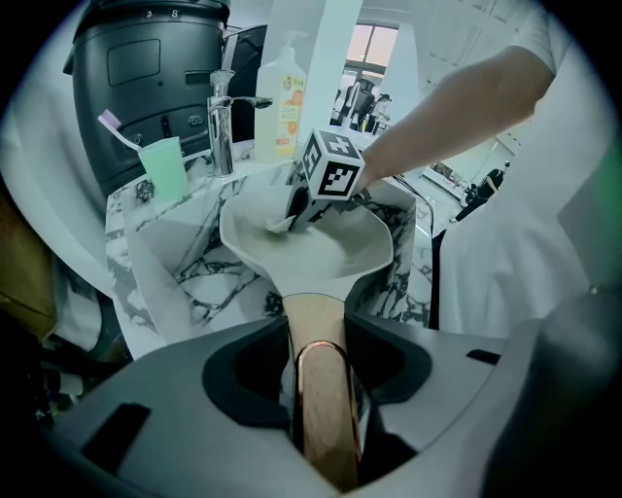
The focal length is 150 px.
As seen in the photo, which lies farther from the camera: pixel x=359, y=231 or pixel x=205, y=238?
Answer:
pixel x=359, y=231
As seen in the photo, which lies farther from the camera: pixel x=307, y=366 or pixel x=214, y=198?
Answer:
pixel x=214, y=198
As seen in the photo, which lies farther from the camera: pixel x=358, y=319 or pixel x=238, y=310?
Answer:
pixel x=238, y=310
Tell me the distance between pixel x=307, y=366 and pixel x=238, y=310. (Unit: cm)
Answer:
20.7 cm
